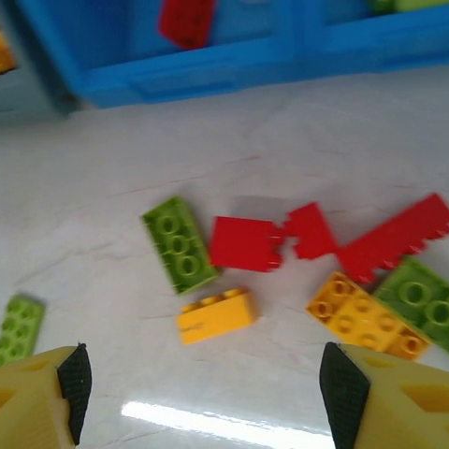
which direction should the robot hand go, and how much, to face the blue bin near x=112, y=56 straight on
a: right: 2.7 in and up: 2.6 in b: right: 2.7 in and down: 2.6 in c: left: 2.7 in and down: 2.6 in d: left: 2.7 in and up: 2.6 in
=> d
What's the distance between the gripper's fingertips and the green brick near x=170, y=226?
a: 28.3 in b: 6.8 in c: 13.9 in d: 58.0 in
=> b
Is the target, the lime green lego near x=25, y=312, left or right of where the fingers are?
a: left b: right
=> a
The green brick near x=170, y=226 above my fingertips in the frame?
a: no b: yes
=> b
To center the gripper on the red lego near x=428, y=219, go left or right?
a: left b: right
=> b
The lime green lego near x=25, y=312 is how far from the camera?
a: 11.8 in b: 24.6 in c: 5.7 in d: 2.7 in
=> a
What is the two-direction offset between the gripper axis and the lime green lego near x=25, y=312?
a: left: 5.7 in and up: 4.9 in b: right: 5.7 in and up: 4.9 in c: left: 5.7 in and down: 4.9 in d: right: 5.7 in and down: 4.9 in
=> c
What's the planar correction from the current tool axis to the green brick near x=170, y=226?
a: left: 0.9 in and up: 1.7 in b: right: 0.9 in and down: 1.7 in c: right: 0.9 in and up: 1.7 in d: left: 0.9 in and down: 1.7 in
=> d
